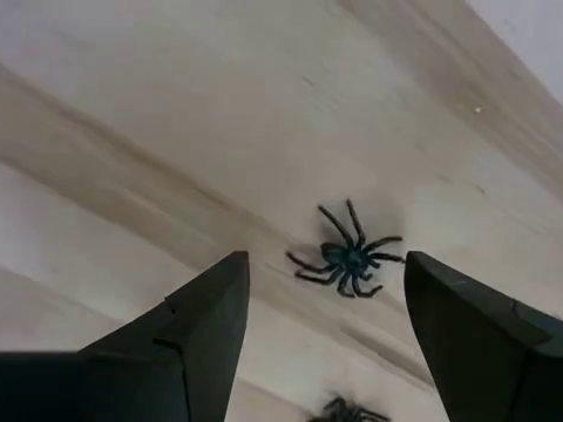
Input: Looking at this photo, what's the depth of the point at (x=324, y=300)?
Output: 12.1 centimeters or so.
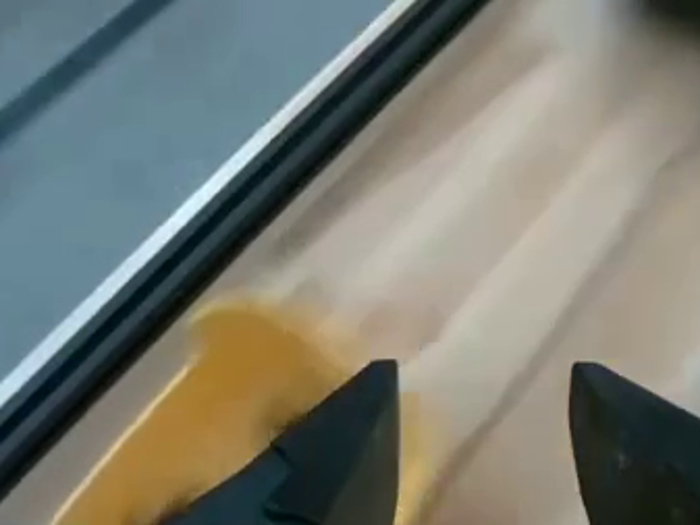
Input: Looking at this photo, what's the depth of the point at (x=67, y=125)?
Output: 150.5 centimeters or so.
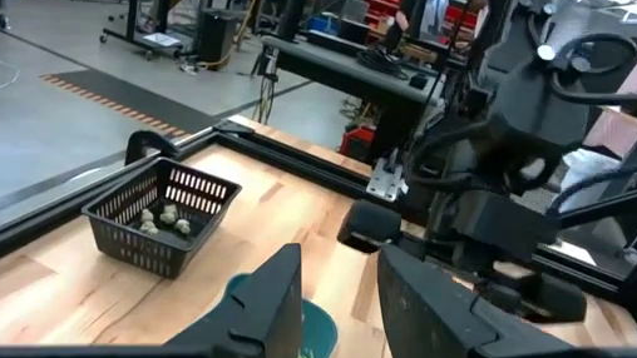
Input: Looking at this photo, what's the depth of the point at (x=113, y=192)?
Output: 41.0 centimeters or so.
